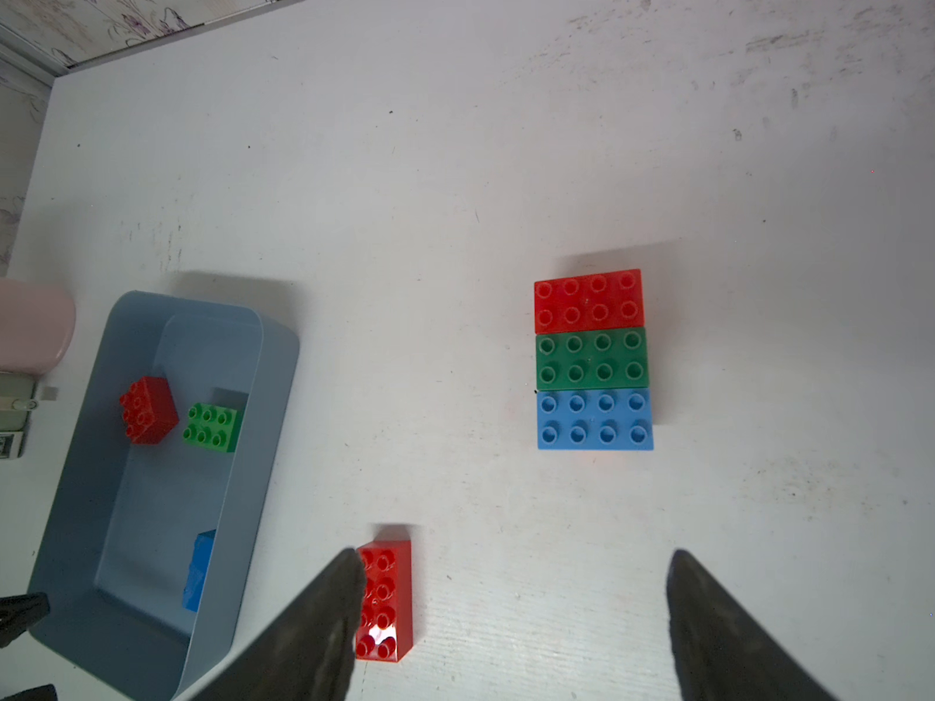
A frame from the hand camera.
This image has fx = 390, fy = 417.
From the end effector fingertips to the blue lego brick @ 587,419 it is 0.13 m.
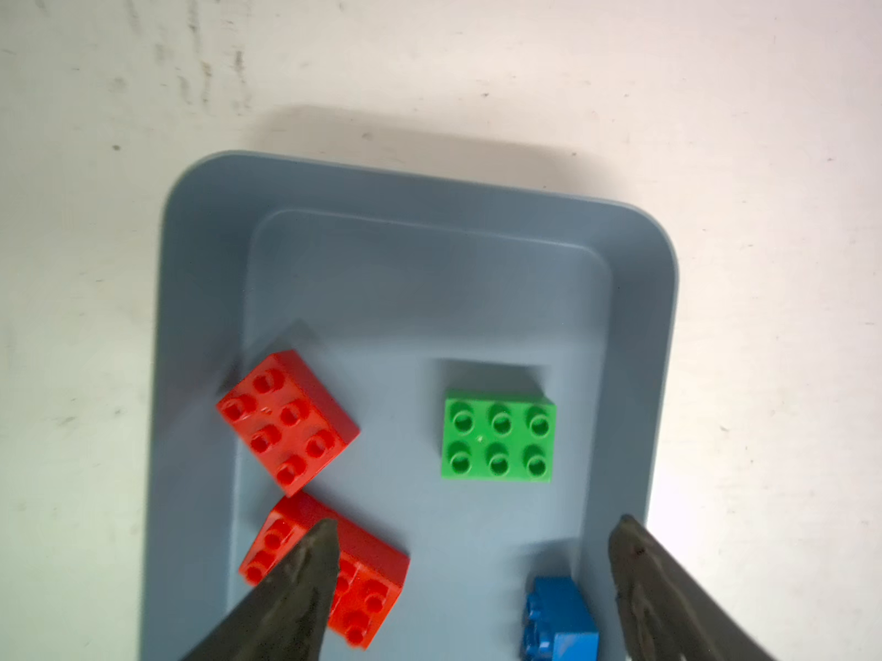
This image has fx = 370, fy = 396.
From the end effector fingertips to the green brick @ 498,439 it is 0.06 m.
